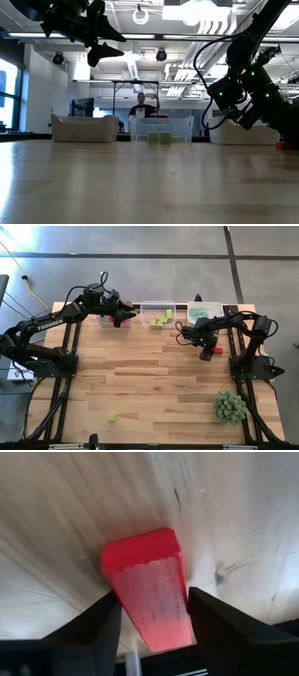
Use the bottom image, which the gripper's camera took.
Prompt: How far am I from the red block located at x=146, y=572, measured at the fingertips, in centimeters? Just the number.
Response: 3.4

